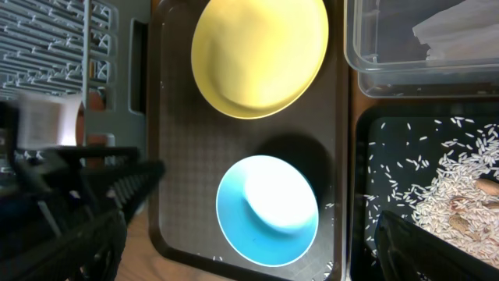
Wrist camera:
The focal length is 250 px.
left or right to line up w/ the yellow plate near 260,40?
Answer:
Right
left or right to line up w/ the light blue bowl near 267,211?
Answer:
Right
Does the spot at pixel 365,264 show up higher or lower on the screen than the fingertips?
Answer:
Lower
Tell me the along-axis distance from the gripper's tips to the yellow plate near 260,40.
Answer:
278 millimetres
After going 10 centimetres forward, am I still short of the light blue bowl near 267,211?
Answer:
Yes
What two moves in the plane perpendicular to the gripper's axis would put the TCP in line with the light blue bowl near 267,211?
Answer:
Right 25 millimetres / down 145 millimetres
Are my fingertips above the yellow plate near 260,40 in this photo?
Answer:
No
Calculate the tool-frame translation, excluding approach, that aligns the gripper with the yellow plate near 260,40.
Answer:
Right 16 millimetres / up 52 millimetres
